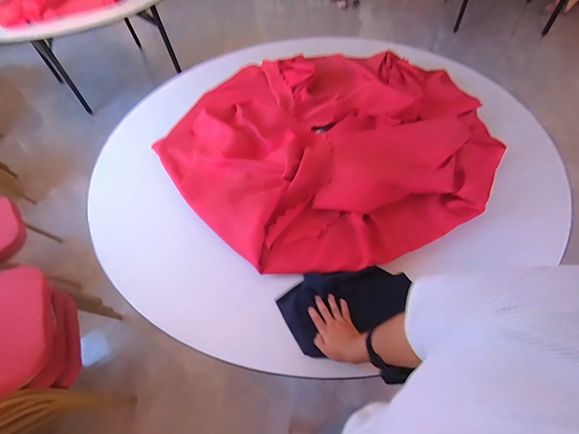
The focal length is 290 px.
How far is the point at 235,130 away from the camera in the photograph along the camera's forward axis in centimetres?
110.5

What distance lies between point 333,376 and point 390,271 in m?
0.314

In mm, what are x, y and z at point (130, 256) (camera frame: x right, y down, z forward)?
(-492, 124, 908)

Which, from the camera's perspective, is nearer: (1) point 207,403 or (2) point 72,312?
(2) point 72,312

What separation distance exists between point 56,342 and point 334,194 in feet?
3.450

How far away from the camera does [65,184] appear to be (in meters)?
2.290

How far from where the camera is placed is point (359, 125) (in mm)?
1064

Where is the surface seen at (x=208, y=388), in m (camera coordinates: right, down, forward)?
(-0.374, 0.798, 1.358)

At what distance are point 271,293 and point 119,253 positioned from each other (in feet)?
1.668

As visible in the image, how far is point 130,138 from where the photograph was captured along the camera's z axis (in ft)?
3.847

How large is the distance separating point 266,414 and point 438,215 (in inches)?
42.68

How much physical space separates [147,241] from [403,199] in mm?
804

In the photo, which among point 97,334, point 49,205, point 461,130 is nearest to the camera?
point 461,130

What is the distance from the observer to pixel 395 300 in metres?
0.803

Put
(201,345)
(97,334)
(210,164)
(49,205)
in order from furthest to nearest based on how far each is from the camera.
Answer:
(49,205) > (97,334) > (210,164) > (201,345)

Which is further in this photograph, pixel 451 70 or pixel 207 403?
pixel 207 403

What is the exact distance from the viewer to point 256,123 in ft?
3.856

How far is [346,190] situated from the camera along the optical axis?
91.0 centimetres

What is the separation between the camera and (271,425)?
4.037 ft

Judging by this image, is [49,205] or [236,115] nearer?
[236,115]

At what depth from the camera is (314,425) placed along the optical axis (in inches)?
46.76

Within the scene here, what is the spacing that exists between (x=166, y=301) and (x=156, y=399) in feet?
2.878

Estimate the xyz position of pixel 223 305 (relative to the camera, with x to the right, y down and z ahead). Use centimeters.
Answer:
(-18.0, 24.1, 79.5)
